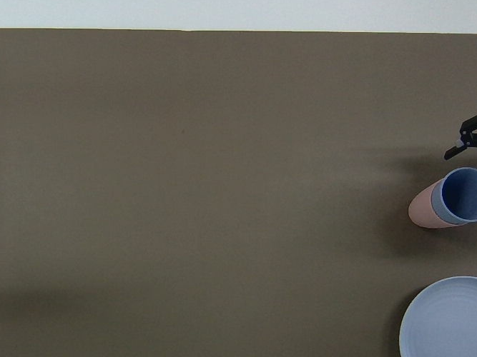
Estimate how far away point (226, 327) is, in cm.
84.1
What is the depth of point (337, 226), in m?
0.862
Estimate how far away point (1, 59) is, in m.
0.889
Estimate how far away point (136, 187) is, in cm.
87.3
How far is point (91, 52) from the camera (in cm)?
89.5
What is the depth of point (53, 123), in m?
0.884
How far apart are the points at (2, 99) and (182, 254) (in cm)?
43.0
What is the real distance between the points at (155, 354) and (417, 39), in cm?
74.1
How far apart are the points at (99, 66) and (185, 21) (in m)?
0.180
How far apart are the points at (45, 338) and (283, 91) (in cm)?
60.9
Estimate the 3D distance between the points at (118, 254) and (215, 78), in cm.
36.4
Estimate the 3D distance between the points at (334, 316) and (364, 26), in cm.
53.6
